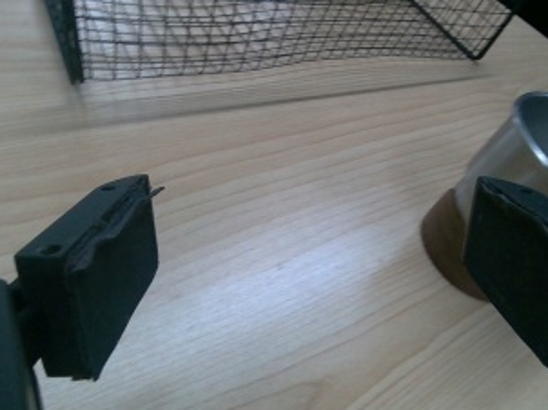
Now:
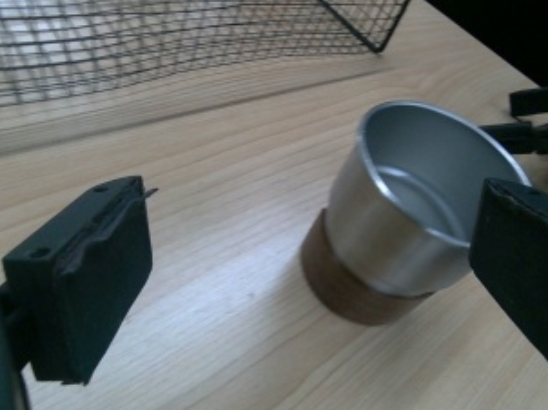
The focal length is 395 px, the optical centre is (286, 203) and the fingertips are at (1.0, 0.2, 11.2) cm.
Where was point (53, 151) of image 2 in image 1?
[206, 118]
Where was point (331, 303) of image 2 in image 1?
[451, 277]
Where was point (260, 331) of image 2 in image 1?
[379, 298]
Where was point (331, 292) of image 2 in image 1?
[453, 267]
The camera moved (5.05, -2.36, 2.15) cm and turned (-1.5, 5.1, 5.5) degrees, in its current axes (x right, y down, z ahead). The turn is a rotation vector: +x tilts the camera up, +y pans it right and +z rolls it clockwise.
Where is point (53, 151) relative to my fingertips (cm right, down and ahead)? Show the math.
Same point in image 1: (206, 118)
Lens distortion: small
Corrected for the turn = (206, 118) rotated by (1.5, -5.1, -5.5) degrees = (159, 115)
Parallax in x = 159 - 53 = 106 px
Pixels from centre = 159 - 286 = -127 px
Depth = (focal length * move right - pixels from centre * move ahead) / parallax = (395 * 5.05 - (-127) * 2.15) / 106 = (1994.75 - (-273.05)) / 106 = 2267.8 / 106 = 21.4 cm
Right of the camera = (x - centre x) * depth / focal length = (53 - 286) * 21.4 / 395 = -12.6 cm
Down from the camera = (y - centre y) * depth / focal length = (151 - 203) * 21.4 / 395 = -2.8 cm
From the fingertips = (right, down, depth) - fingertips = (-12.6, -2.8, 21.4) - (1.0, 0.2, 11.2) = (-13.6, -3.0, 10.2) cm
Between the fingers? no
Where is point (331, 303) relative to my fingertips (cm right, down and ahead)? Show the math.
Same point in image 1: (451, 277)
Lens distortion: small
Corrected for the turn = (451, 277) rotated by (1.5, -5.1, -5.5) degrees = (416, 250)
Parallax in x = 416 - 331 = 85 px
Pixels from centre = 416 - 286 = 130 px
Depth = (focal length * move right - pixels from centre * move ahead) / parallax = (395 * 5.05 - 130 * 2.15) / 85 = (1994.75 - 279.5) / 85 = 1715.25 / 85 = 20.2 cm
Right of the camera = (x - centre x) * depth / focal length = (331 - 286) * 20.2 / 395 = 2.3 cm
Down from the camera = (y - centre y) * depth / focal length = (303 - 203) * 20.2 / 395 = 5.1 cm
From the fingertips = (right, down, depth) - fingertips = (2.3, 5.1, 20.2) - (1.0, 0.2, 11.2) = (1.3, 4.9, 9.0) cm
Between the fingers? no
